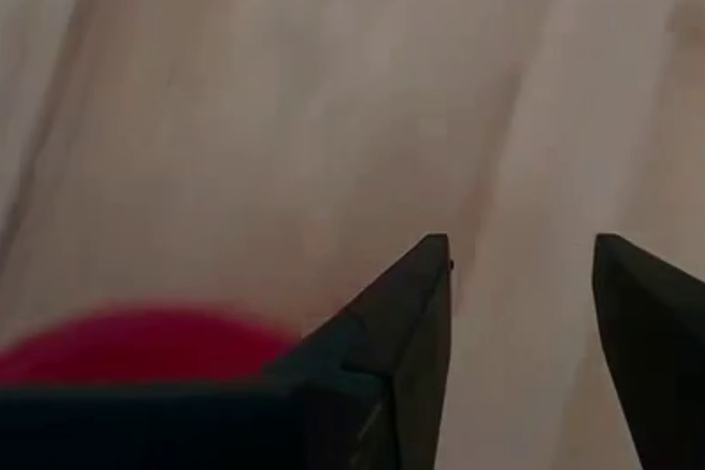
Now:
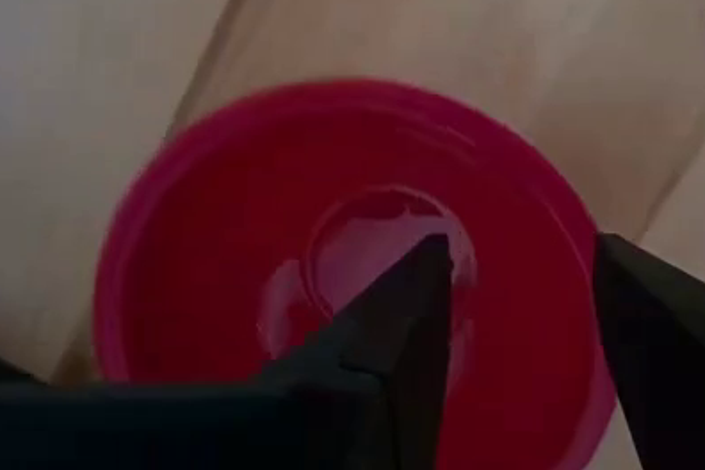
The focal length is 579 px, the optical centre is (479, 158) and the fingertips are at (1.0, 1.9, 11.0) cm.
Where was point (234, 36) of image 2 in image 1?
[10, 264]
